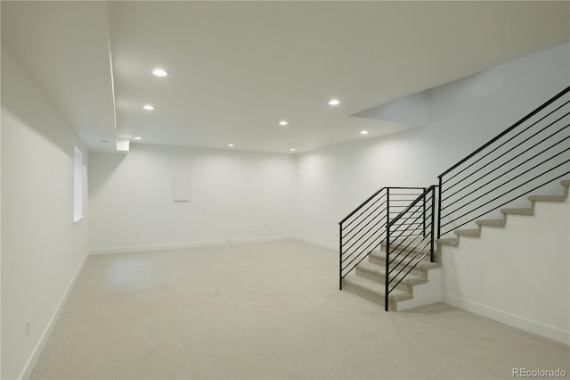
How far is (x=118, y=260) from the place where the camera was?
661 centimetres

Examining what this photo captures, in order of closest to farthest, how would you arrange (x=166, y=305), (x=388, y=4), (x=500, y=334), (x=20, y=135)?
1. (x=388, y=4)
2. (x=20, y=135)
3. (x=500, y=334)
4. (x=166, y=305)

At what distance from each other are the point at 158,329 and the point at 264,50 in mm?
2969

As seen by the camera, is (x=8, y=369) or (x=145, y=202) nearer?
(x=8, y=369)

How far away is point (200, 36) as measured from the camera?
232cm

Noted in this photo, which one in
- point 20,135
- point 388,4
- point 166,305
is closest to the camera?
point 388,4

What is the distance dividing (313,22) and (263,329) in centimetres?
290

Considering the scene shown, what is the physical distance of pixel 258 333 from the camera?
319 centimetres

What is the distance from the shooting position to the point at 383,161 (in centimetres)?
634

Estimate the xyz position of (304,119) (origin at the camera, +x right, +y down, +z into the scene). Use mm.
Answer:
(303, -1120, 4895)

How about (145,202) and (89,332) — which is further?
(145,202)

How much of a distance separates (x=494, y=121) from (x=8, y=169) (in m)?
5.44

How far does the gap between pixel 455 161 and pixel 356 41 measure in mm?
3323

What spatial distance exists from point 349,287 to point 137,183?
5.67 m

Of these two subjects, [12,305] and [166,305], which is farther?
[166,305]

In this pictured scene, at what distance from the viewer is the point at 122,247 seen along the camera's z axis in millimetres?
7371

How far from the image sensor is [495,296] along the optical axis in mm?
3506

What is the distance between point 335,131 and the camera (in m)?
5.89

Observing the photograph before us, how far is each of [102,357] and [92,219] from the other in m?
5.23

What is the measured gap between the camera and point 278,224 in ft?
30.2

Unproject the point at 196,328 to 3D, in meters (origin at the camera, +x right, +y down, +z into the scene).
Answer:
(-0.95, 1.48, 3.30)

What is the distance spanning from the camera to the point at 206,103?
404cm

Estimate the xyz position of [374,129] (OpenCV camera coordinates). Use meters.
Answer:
(1.66, -1.11, 5.74)
